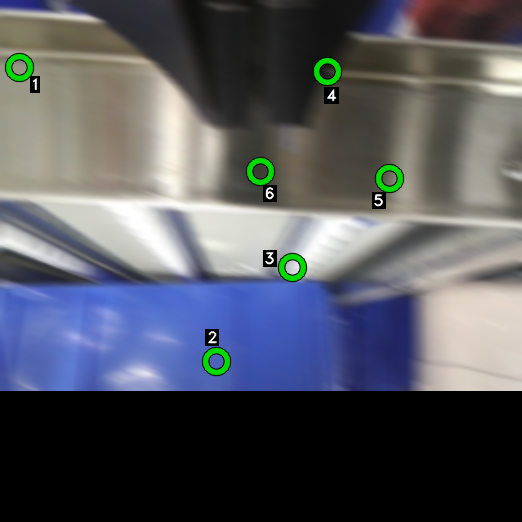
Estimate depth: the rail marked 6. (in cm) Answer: Estimated at 17.6 centimeters.
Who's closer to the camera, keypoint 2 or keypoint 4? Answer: Keypoint 4, I think.
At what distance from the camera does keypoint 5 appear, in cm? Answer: 17.9 centimeters from the camera.
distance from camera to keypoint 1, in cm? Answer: Keypoint 1 sits about 18.7 centimeters away.
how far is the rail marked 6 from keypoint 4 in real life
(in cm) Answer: 9.1 centimeters
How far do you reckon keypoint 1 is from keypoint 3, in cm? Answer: Roughly 34.0 centimeters in a straight line.
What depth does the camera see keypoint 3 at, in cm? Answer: 46.3 centimeters from the camera.
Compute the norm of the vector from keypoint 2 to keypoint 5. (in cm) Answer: Close to 40.6 centimeters.
